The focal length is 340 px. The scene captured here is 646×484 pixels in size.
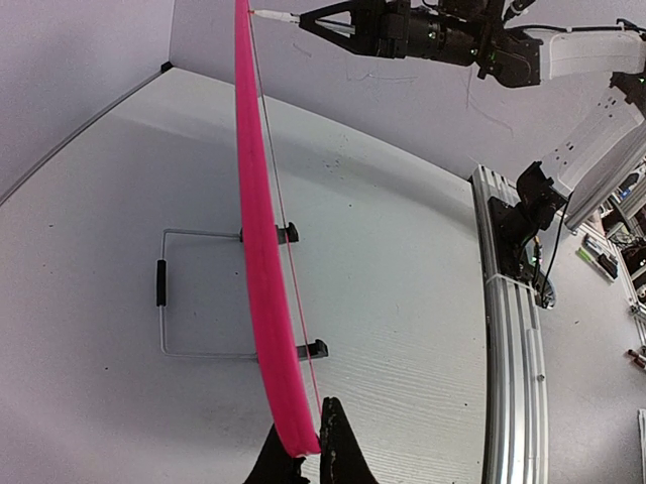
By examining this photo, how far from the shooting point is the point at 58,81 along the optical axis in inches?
15.67

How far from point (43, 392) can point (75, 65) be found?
0.484 meters

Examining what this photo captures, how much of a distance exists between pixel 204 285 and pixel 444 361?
1.008 feet

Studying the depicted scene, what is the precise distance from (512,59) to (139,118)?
57.0 centimetres

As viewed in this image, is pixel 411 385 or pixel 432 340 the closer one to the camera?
pixel 411 385

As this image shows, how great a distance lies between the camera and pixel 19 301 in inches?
11.07

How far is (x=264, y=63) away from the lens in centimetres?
65.1

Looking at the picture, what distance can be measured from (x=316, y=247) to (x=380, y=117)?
1.221 ft

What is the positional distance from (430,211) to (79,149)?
1.949 feet

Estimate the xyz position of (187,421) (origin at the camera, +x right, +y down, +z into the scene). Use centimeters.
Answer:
(-11.9, 17.5, 27.5)

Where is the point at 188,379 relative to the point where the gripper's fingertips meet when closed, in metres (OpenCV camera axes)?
(-0.124, 0.089, 0.208)

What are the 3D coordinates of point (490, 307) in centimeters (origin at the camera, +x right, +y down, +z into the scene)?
(26.9, 10.9, 47.3)

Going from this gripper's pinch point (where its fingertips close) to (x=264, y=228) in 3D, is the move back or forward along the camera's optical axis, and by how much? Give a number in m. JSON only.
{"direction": "back", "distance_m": 0.033}

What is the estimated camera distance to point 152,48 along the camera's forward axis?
1.982 ft

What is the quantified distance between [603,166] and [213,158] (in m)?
0.837

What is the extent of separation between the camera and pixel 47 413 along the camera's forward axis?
0.229 m

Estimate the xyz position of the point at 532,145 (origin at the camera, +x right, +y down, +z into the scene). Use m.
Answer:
(0.471, -0.195, 0.624)

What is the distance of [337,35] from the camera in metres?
0.315

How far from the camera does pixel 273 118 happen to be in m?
0.620

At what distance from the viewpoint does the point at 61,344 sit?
27.5 cm

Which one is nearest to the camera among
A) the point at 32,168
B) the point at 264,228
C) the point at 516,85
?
the point at 264,228

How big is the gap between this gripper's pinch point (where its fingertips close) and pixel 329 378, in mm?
271

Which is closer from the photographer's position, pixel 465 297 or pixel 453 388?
pixel 453 388

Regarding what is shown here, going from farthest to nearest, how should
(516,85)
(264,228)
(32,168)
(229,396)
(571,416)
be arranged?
(32,168) → (571,416) → (516,85) → (229,396) → (264,228)

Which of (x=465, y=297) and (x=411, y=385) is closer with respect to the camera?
(x=411, y=385)

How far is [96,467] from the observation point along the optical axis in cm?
21.8

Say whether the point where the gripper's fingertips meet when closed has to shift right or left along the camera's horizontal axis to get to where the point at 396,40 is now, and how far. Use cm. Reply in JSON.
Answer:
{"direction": "right", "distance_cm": 8.1}
